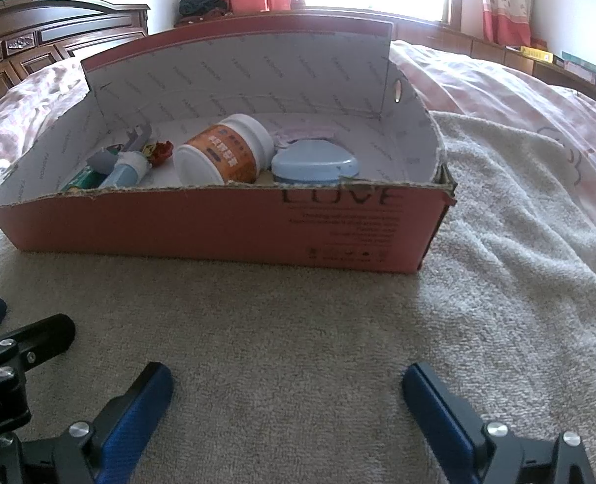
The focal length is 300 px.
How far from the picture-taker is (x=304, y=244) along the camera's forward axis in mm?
127

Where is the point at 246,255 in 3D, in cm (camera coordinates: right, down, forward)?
(-2.3, 0.6, 13.6)

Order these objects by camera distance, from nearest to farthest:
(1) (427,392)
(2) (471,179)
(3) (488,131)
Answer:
(1) (427,392)
(2) (471,179)
(3) (488,131)

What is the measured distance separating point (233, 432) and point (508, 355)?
4.91 inches

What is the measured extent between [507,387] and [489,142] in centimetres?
22.5

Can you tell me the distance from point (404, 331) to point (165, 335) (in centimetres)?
10.3

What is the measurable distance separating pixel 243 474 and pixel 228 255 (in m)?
0.094

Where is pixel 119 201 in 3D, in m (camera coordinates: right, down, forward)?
(-0.075, -0.019, 0.111)

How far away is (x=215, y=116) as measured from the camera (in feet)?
0.823

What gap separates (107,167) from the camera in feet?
0.589

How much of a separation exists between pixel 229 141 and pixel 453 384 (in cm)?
15.1

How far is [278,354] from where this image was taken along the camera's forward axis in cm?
11.3

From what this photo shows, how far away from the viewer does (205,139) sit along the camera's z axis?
14.1 cm

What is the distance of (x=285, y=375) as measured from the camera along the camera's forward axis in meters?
0.107

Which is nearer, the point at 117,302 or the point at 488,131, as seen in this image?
the point at 117,302

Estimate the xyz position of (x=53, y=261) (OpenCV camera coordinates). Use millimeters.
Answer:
(-158, 7, 149)

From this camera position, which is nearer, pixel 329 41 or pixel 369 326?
pixel 369 326

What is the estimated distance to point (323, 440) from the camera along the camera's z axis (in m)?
0.090

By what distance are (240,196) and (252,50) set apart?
0.556ft

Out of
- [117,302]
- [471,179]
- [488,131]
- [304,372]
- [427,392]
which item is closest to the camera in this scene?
[427,392]

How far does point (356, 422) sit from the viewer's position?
0.308 feet

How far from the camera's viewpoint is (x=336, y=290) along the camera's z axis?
0.132m

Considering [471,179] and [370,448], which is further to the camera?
[471,179]
